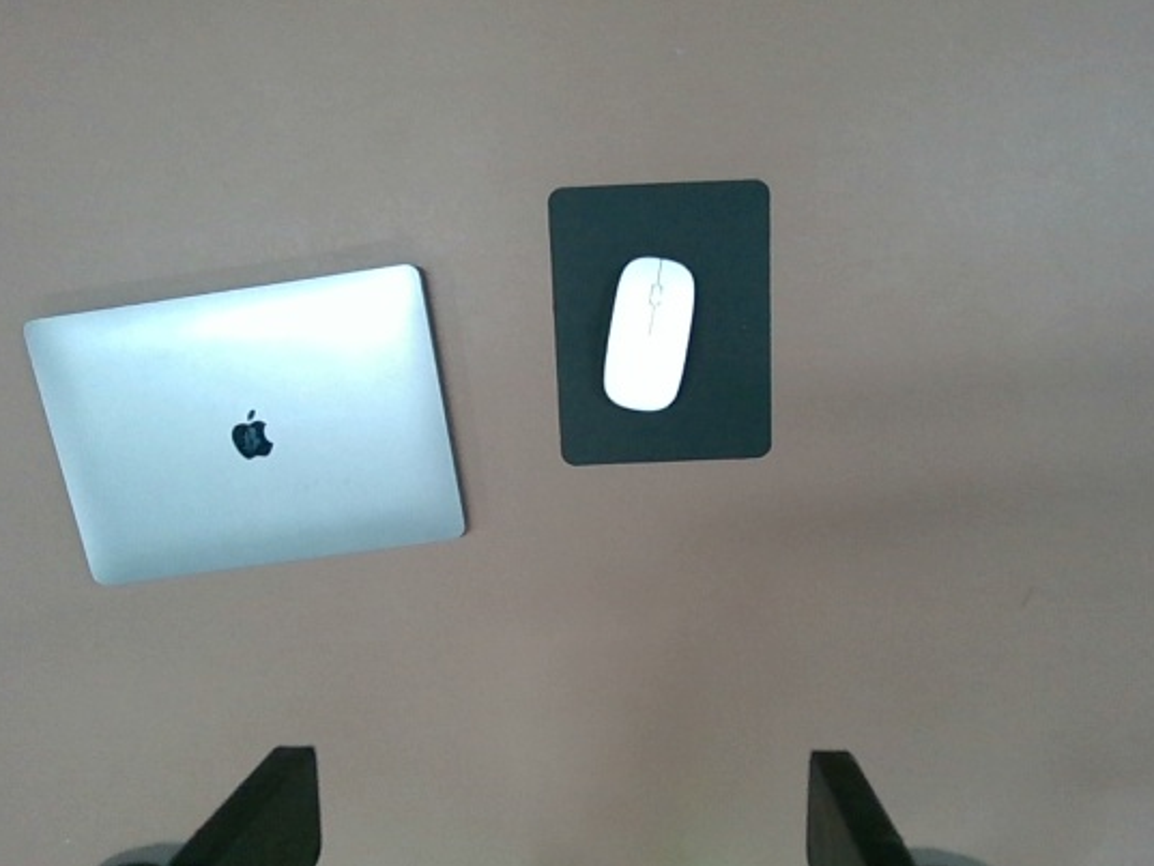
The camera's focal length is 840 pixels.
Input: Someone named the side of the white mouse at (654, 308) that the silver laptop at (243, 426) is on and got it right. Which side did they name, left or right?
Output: left
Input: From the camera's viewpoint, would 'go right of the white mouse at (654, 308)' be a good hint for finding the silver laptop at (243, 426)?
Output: no
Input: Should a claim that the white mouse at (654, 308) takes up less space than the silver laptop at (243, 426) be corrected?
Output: no
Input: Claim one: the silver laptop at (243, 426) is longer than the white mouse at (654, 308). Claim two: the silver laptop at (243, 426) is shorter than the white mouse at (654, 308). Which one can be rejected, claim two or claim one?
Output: claim two
